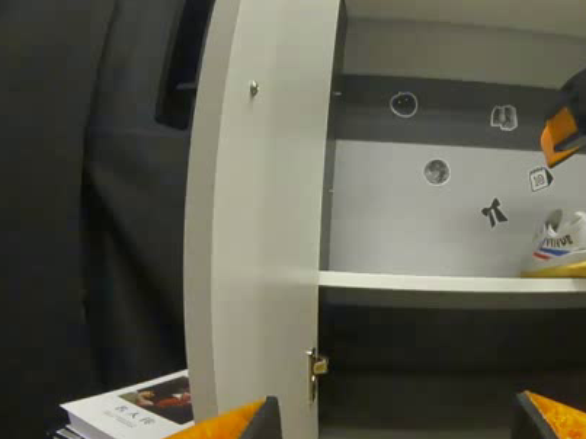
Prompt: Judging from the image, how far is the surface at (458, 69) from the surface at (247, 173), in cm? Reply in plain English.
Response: Going straight from the surface at (458, 69) to the surface at (247, 173) covers 54.0 cm.

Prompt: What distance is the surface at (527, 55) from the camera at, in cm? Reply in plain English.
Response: From the lens, the surface at (527, 55) is about 62.4 cm away.

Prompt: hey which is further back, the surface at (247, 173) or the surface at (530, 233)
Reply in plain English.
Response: In this photo, of the surface at (247, 173) and the surface at (530, 233), the more distant one is the surface at (530, 233).

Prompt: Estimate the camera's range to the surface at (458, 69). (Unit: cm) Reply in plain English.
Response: Seen from the camera, the surface at (458, 69) lies at a depth of 64.8 cm.

